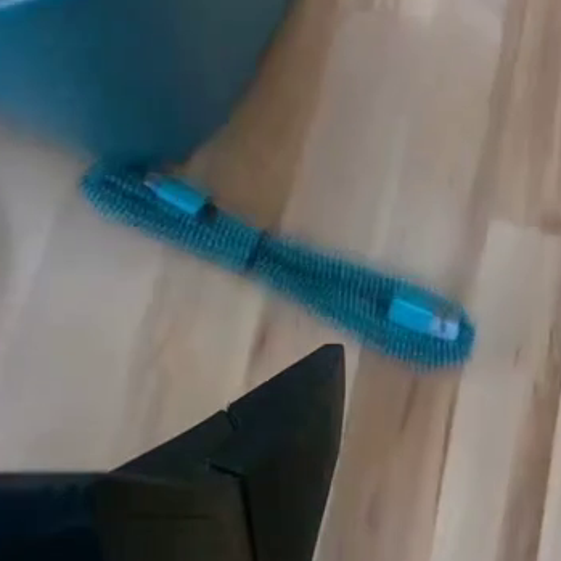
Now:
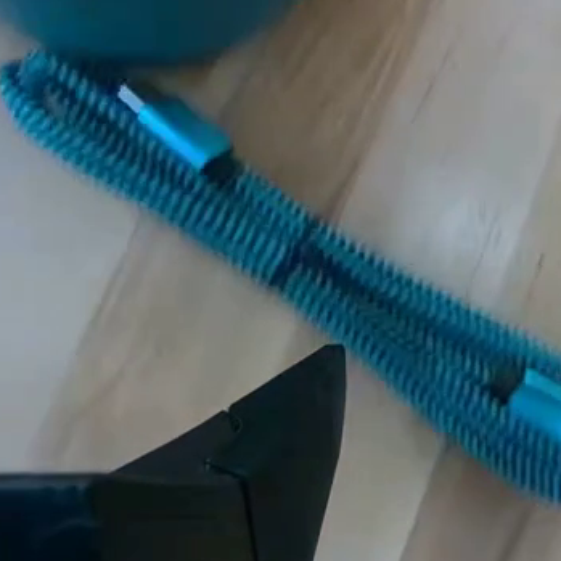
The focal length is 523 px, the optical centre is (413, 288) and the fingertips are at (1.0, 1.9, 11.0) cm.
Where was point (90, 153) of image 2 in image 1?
[134, 218]
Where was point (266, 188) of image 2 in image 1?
[233, 220]
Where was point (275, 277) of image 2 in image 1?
[245, 270]
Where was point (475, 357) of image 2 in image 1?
[367, 296]
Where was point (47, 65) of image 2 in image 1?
[104, 170]
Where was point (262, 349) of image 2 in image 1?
[244, 314]
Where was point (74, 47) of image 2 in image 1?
[115, 153]
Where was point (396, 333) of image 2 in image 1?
[319, 290]
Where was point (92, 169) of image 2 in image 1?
[136, 227]
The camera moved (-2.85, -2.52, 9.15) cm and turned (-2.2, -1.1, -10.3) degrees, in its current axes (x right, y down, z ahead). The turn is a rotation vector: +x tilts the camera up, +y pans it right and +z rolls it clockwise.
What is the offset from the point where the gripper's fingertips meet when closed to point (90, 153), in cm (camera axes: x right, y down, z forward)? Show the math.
Match in image 1: (134, 218)
Lens distortion: small
Without the rotation = (134, 218) rotated by (2.2, 1.1, 10.3) degrees = (163, 150)
Parallax in x = 163 − 90 = 73 px
Pixels from centre = 163 − 413 = -250 px
Depth = (focal length × move right − pixels from centre × move ahead) / parallax = (523 × (-2.85) − (-250) × 9.15) / 73 = (-1490.55 − (-2287.5)) / 73 = 796.95 / 73 = 10.9 cm
Right of the camera = (x − centre x) × depth / focal length = (90 − 413) × 10.9 / 523 = -6.7 cm
Down from the camera = (y − centre y) × depth / focal length = (153 − 288) × 10.9 / 523 = -2.8 cm
Offset = (right, down, depth) − fingertips = (-6.7, -2.8, 10.9) − (1.0, 1.9, 11.0) = (-7.7, -4.7, -0.1) cm
Would the fingertips close on that exact spot? no
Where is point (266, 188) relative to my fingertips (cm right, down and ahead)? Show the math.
Match in image 1: (233, 220)
Lens distortion: small, but the parallax is too slight for a reliable depth
Depth ≈ 11.9 cm
Right of the camera = (x − centre x) × depth / focal length = (266 − 413) × 11.9 / 523 = -3.3 cm
Down from the camera = (y − centre y) × depth / focal length = (188 − 288) × 11.9 / 523 = -2.3 cm
Offset = (right, down, depth) − fingertips = (-3.3, -2.3, 11.9) − (1.0, 1.9, 11.0) = (-4.3, -4.2, 0.9) cm
Would the fingertips close on that exact spot? no
